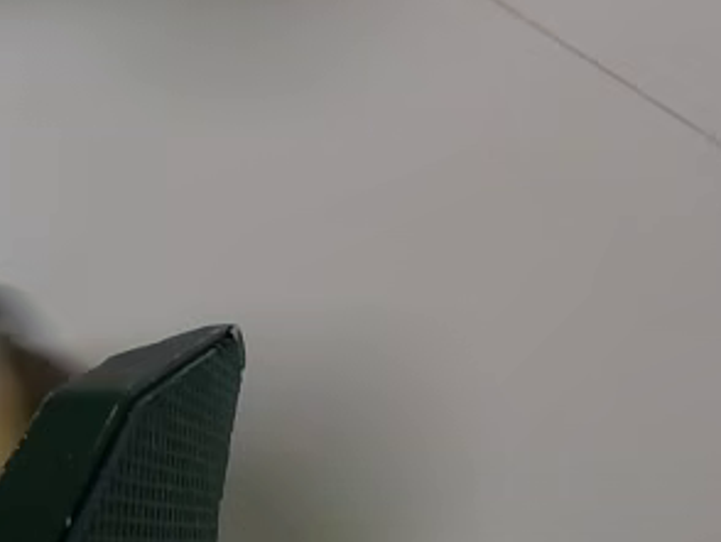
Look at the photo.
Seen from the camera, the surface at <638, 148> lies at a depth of 358 millimetres.
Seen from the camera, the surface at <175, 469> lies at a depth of 83 millimetres.
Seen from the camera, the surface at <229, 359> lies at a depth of 100 millimetres.
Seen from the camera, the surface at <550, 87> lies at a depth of 373 millimetres.
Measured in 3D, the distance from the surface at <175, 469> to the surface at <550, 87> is 316 millimetres.
